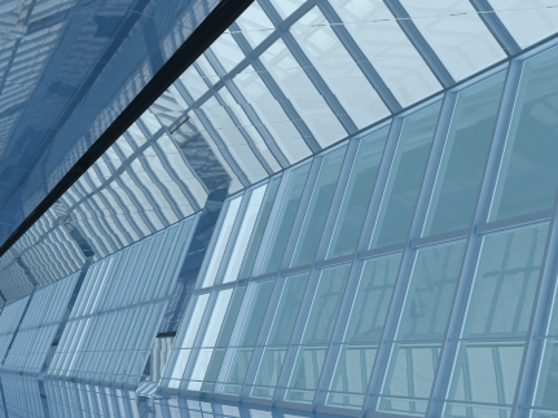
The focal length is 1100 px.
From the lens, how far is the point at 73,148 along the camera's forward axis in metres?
16.8

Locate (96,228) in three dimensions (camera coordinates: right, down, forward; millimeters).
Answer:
(-4837, 393, 30808)

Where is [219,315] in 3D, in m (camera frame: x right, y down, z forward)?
(-1.17, 2.03, 23.59)

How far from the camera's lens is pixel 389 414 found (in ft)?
47.8

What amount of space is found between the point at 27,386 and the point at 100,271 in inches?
404

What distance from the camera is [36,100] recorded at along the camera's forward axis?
14.3 meters

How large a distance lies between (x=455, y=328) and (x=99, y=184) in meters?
9.18

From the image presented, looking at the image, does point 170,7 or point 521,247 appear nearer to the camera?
point 170,7

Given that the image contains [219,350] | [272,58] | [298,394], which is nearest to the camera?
[272,58]

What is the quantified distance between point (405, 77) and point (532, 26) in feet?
8.02

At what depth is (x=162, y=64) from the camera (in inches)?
454

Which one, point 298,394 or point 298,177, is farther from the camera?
point 298,177

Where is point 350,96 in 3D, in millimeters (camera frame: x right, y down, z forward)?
(980, -1545, 15344)

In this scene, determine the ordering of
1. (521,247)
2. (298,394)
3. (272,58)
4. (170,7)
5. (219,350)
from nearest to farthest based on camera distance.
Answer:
1. (170,7)
2. (272,58)
3. (298,394)
4. (521,247)
5. (219,350)

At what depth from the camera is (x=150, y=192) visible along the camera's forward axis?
23.7 meters

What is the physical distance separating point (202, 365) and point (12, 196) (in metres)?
5.05

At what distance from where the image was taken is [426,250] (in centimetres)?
3636

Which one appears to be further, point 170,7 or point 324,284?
point 324,284

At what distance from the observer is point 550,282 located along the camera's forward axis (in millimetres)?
11817

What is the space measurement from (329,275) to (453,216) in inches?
179

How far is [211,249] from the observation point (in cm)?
2367

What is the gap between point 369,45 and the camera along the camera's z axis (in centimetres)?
1201

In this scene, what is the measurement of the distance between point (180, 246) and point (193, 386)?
28870mm
